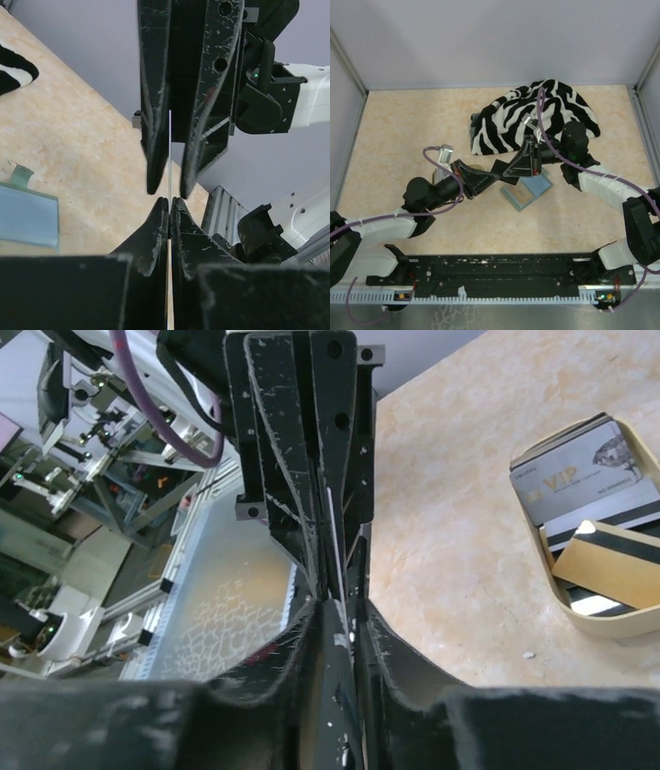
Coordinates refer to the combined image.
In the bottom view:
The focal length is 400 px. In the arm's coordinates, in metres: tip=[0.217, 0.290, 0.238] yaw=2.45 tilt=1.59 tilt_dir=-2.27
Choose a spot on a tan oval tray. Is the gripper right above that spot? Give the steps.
Tan oval tray: at (646, 622)
Where the gripper would land: (530, 747)
Error right in the picture: about 0.100 m
Error up in the picture: about 0.052 m
Picture right, in the arm's axes = (cos(yaw), sin(yaw)) = (cos(2.45), sin(2.45)) = (-0.770, 0.638)
Picture up, in the arm's axes = (-sin(yaw), cos(yaw)) = (-0.638, -0.770)
Move = error right * picture right + error up * picture up = 0.100 * (-0.770, 0.638) + 0.052 * (-0.638, -0.770) = (-0.110, 0.024) m
Goal = tip + move = (0.217, 0.290) + (-0.110, 0.024) = (0.107, 0.314) m
Distance to move = sqrt((-0.110)^2 + 0.024^2) = 0.113 m
Lined up (within 0.02 m)? 0.113 >= 0.02, so no
